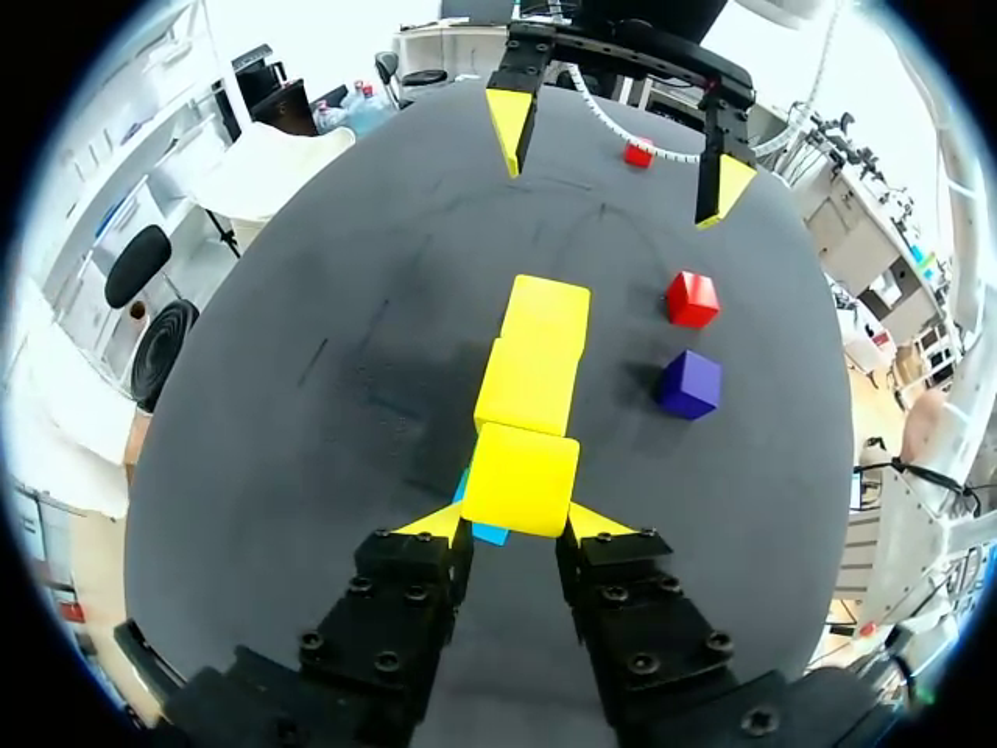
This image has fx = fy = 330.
If you push the purple cube seen at (687, 393) toward the centre of the photo, on which side of it are you, right or left?
A) left
B) right
Answer: B
Reading the image from right to left, which do you come to first, the yellow cube seen at (521, 479) or the purple cube seen at (687, 393)?
A) the purple cube
B) the yellow cube
Answer: A
If the gripper always grabs whichever remaining object is closest to the camera, would it grab the purple cube seen at (687, 393) later than the red cube seen at (634, 156)?
A) no
B) yes
Answer: A
If the lens is focused on the purple cube seen at (687, 393), should I tell the photographer to turn the focus nearer or farther to sharpen the yellow cube seen at (521, 479)?
A) nearer
B) farther
Answer: A
